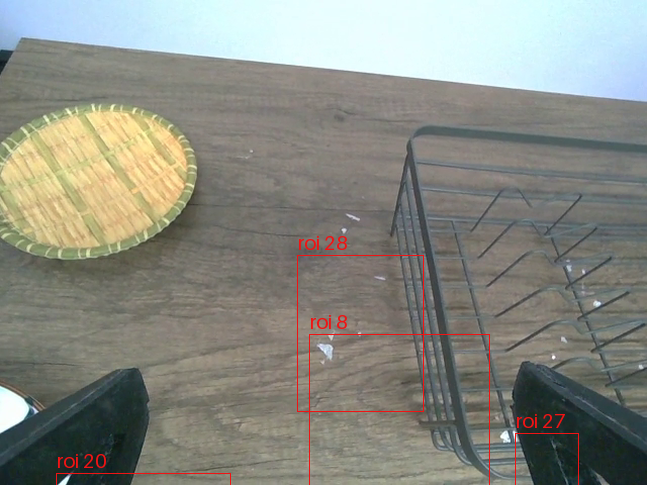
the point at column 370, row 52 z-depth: 50.5 cm.
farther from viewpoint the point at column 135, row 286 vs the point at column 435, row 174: The point at column 435, row 174.
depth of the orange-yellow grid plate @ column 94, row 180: 37.2 cm.
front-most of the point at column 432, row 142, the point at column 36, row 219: The point at column 36, row 219.
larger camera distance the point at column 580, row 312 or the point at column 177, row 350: The point at column 580, row 312.
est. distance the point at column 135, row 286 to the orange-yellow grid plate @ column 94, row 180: 11.9 cm.
